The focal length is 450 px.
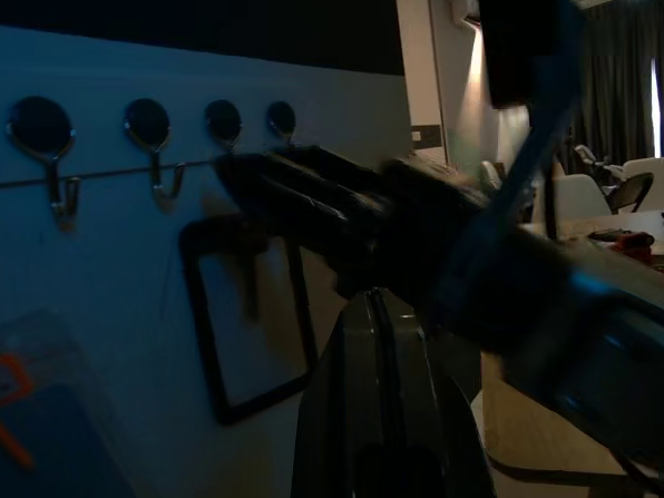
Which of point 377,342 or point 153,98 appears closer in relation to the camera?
point 377,342

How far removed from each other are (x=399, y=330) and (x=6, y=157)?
159 millimetres

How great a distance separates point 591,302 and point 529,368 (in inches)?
1.22

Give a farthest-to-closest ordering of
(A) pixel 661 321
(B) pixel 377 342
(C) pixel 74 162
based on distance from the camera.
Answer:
1. (C) pixel 74 162
2. (A) pixel 661 321
3. (B) pixel 377 342

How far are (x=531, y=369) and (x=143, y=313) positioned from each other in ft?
0.540

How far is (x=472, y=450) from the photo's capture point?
67 millimetres

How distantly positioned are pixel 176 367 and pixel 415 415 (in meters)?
0.176

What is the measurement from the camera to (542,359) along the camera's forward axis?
14.5 cm

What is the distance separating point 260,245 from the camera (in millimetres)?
262

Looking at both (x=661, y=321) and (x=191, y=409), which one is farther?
(x=191, y=409)

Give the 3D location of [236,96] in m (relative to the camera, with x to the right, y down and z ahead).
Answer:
(-0.053, -0.085, 0.248)

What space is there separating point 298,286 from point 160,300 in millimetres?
95

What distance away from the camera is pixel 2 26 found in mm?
163

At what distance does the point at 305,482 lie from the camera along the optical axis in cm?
6.7

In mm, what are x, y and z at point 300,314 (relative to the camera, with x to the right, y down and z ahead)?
(-20, 42, 288)

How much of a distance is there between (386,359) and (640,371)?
0.319 feet

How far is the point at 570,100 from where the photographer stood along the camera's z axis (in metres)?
0.120

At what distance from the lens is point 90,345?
187 millimetres

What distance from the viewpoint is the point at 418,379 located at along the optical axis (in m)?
0.077

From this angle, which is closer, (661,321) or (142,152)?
(661,321)

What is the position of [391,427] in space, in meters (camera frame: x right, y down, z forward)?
(0.009, 0.028, 0.070)

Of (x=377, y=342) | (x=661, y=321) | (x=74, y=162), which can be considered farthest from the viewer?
(x=74, y=162)

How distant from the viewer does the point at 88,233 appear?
0.184 m
